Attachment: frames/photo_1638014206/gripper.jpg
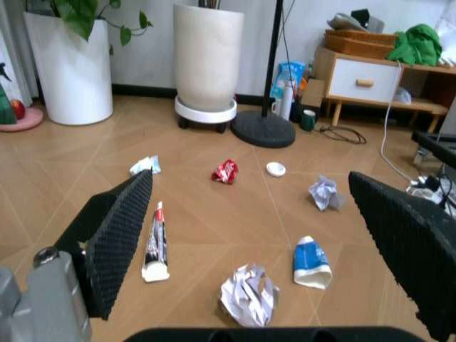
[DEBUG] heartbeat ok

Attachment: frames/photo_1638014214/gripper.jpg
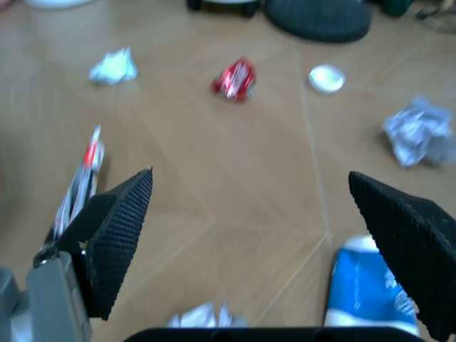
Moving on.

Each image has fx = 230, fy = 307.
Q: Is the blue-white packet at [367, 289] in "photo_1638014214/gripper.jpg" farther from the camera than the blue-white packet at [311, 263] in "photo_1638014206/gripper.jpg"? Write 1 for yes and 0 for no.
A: 0
